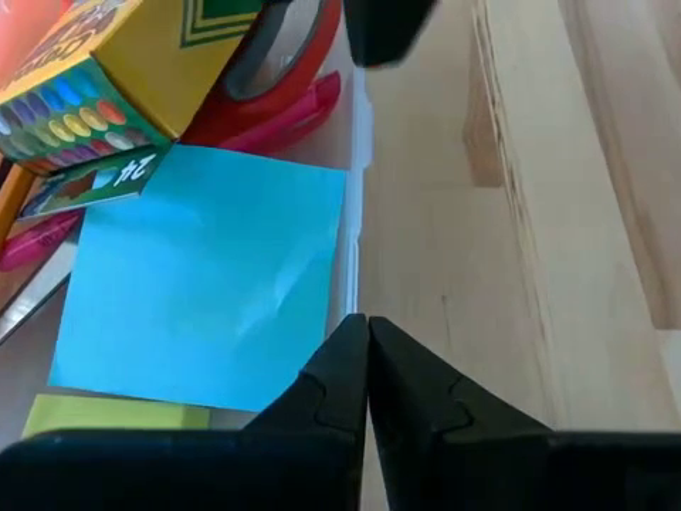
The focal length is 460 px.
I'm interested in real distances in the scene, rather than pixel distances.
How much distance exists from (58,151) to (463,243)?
5.26 inches

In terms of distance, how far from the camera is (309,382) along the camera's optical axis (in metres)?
0.07

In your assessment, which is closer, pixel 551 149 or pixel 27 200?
pixel 27 200

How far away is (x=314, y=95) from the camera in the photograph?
0.531 feet

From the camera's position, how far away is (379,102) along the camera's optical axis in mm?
194

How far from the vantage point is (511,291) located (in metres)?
0.16

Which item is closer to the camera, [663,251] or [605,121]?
[663,251]

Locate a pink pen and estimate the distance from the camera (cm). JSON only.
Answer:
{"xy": [280, 127], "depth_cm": 15.5}

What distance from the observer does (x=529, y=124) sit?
194 millimetres

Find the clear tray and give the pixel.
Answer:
[355, 169]

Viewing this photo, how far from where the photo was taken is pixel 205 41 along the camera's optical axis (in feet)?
0.40

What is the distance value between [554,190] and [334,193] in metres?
0.10

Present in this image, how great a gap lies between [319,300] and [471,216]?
7.5cm

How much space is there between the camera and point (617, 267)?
0.558ft

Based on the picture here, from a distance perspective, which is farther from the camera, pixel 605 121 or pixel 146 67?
pixel 605 121

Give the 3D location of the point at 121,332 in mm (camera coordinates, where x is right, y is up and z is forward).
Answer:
(-60, -21, 124)

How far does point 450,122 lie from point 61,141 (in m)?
0.14

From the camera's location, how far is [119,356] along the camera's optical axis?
12.3 cm

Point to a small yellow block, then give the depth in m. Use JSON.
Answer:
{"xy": [108, 416], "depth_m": 0.127}

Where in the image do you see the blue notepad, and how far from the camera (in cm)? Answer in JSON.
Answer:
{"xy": [209, 284], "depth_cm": 13.0}

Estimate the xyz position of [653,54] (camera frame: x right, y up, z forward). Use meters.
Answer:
(0.146, 0.094, 0.216)
